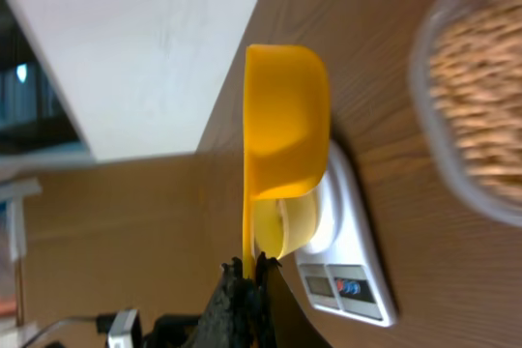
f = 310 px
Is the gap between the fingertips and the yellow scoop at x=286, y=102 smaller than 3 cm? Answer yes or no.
no
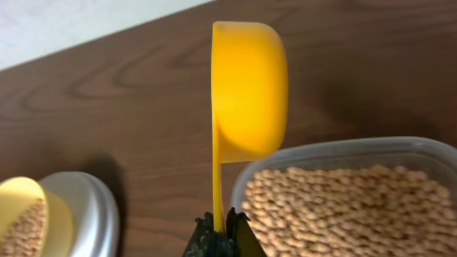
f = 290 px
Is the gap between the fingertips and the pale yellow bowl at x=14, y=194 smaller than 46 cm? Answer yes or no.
yes
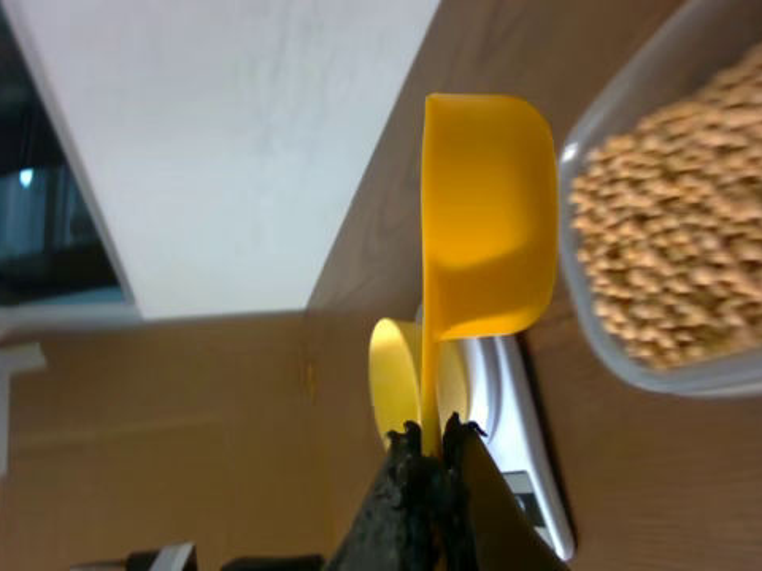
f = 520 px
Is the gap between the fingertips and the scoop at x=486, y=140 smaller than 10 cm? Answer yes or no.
yes
